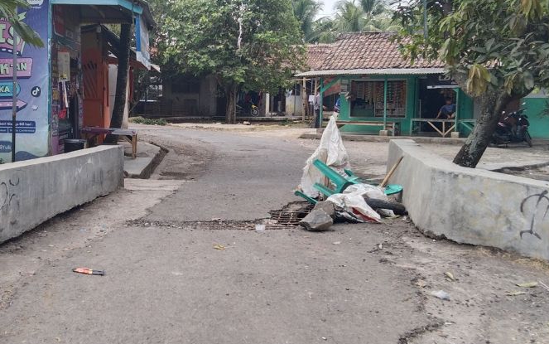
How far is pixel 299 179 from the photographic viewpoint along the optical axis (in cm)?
1109

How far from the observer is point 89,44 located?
589 inches

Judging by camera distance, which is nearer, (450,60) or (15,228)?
(15,228)

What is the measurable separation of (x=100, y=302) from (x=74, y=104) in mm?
9328

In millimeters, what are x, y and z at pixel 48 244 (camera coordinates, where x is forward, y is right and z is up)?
(5803, -2312, -737)

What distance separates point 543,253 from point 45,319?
4.23 m

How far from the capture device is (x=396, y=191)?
811cm

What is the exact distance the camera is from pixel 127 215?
7.40 m

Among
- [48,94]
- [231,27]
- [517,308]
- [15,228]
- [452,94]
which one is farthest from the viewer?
[231,27]

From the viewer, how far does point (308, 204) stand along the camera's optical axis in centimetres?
839

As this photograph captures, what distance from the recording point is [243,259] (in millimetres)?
5419

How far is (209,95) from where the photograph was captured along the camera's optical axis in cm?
3336

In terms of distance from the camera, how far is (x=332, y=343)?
142 inches

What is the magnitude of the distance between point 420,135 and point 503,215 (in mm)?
17597

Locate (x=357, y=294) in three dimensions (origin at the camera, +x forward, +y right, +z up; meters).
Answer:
(4.53, 0.65, -0.97)

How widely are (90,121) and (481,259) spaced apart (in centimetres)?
1224

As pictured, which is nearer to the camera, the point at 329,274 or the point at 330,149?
the point at 329,274

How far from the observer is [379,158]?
51.9 feet

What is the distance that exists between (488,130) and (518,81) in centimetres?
242

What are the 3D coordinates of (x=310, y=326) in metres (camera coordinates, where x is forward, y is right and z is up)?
(3.86, 0.24, -1.04)

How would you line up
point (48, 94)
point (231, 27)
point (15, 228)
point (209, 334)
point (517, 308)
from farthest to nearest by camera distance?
point (231, 27), point (48, 94), point (15, 228), point (517, 308), point (209, 334)

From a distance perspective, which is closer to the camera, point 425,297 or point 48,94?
point 425,297

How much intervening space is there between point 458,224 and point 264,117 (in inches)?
1104
